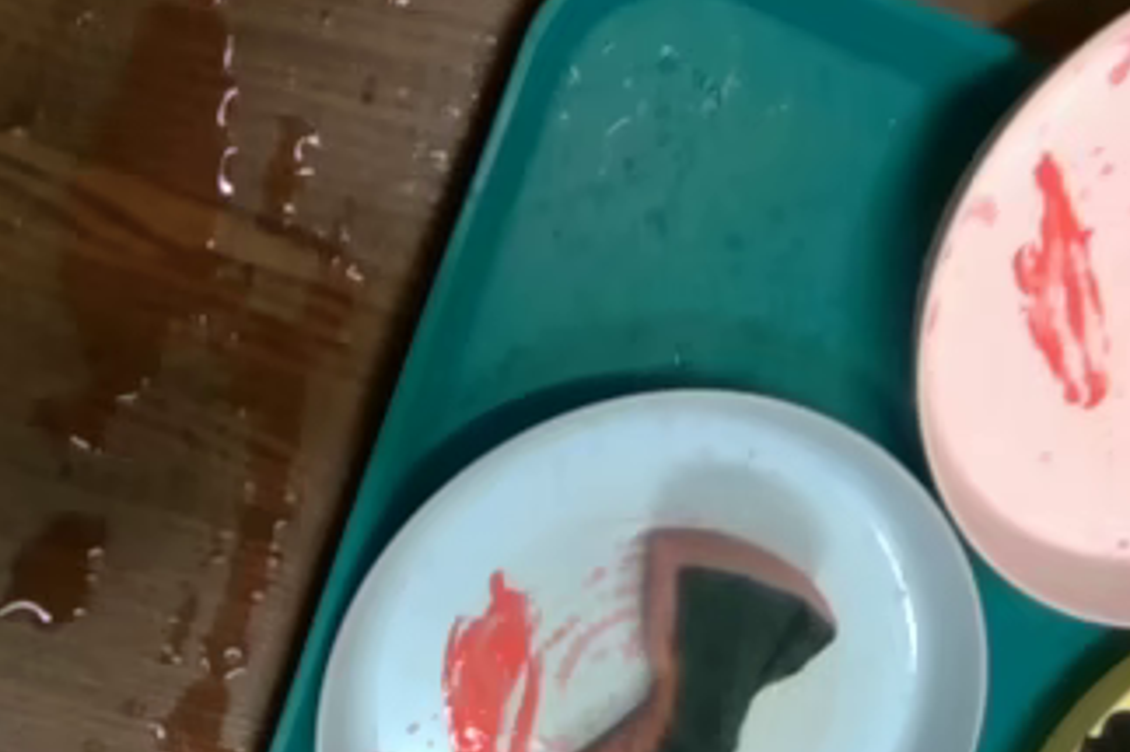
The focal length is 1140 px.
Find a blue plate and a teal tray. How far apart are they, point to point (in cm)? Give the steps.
Blue plate: at (809, 533), depth ≈ 32.1 cm
Teal tray: at (701, 183), depth ≈ 29.7 cm
Offset across the image ≈ 10.1 cm
Depth offset = 32.1 - 29.7 = 2.4 cm
Straight-line distance = √(offset across the image² + depth offset²) = √(10.1² + 2.4²) = 10.4 cm
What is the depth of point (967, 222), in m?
0.298
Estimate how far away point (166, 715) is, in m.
0.302
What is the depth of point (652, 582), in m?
0.310
